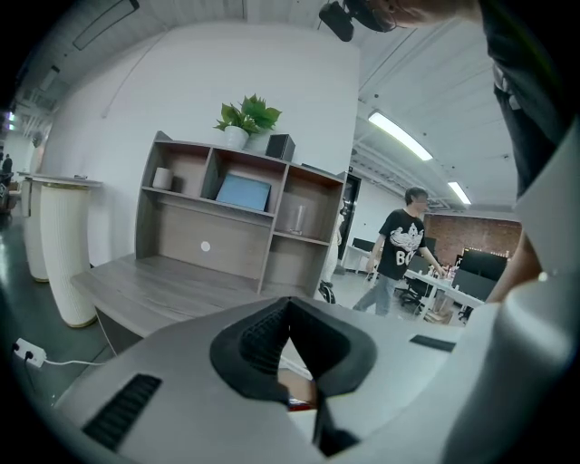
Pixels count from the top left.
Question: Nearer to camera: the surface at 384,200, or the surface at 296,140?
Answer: Should be the surface at 296,140.

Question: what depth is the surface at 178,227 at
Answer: I'd estimate 578 mm.

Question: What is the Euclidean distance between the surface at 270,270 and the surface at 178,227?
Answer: About 515 mm, straight-line.

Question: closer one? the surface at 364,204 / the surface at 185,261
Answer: The surface at 185,261, it seems.

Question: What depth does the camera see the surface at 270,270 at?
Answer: Looks like 677 mm.

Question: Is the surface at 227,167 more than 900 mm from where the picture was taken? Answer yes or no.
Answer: no

